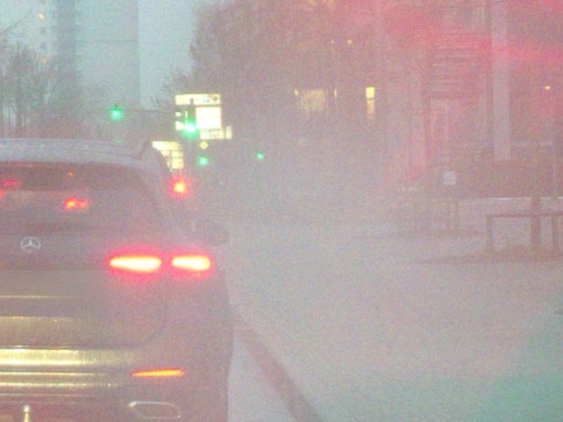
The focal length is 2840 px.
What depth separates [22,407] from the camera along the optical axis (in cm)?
1230

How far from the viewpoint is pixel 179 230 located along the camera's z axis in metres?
12.4

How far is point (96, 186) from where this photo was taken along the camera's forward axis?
1239cm

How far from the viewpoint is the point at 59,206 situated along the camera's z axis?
12378 millimetres

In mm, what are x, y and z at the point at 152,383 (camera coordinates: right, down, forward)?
(-562, 744, 12315)

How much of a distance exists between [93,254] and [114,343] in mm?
395

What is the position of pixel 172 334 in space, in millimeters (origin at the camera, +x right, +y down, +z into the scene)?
(-477, 535, 12384)

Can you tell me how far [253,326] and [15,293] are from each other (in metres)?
1.05

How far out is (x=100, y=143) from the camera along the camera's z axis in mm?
12335

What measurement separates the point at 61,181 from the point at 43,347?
0.72 m

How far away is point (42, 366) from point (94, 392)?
26 cm

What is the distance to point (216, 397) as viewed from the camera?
1243 centimetres

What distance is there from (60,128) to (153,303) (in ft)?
2.85

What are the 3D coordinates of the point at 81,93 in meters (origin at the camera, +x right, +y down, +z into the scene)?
(-0.87, -0.51, 12.36)

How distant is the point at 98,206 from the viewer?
1237 cm

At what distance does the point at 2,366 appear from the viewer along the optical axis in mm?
12298

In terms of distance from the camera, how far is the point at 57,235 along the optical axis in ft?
40.7

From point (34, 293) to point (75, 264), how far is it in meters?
0.22
